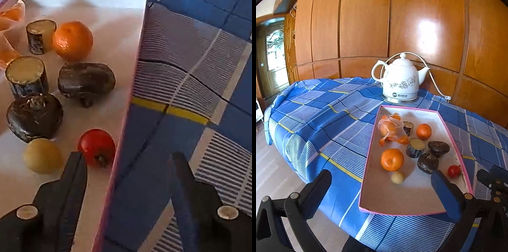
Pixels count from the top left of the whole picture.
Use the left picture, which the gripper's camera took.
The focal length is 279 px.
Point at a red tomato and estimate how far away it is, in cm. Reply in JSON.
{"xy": [97, 147], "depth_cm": 18.1}
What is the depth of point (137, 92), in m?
0.245
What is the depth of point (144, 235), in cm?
15.8
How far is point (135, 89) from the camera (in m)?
0.247
